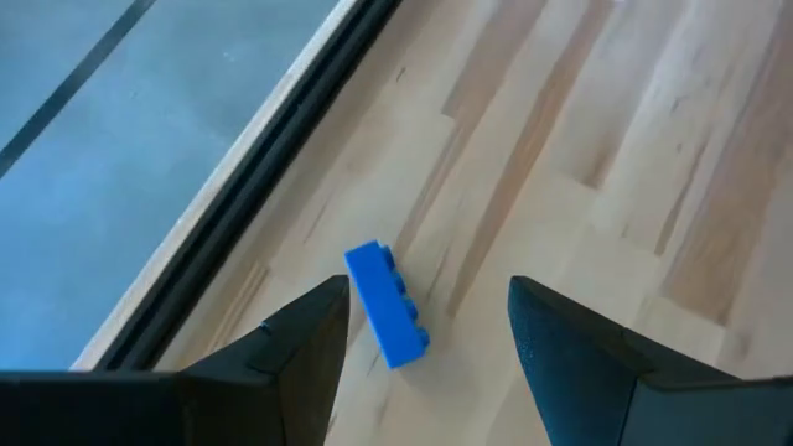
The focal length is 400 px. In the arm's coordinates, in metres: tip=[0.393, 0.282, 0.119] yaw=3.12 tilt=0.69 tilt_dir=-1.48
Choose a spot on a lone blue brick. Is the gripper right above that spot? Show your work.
Lone blue brick: pixel (387, 306)
Spot straight below the gripper: (438, 334)
Error right in the picture: about -0.026 m
Error up in the picture: about 0.011 m
Picture right, in the arm's axes = (cos(yaw), sin(yaw)) = (cos(3.12), sin(3.12)) = (-1.000, 0.022)
Picture up, in the arm's axes = (-sin(yaw), cos(yaw)) = (-0.022, -1.000)
Move = error right * picture right + error up * picture up = -0.026 * (-1.000, 0.022) + 0.011 * (-0.022, -1.000) = (0.026, -0.012) m
Target = tip + move = (0.393, 0.282) + (0.026, -0.012) = (0.419, 0.270) m
Distance to move = sqrt(0.026^2 + (-0.012)^2) = 0.029 m
Lined up (within 0.02 m)? 0.029 >= 0.02, so no
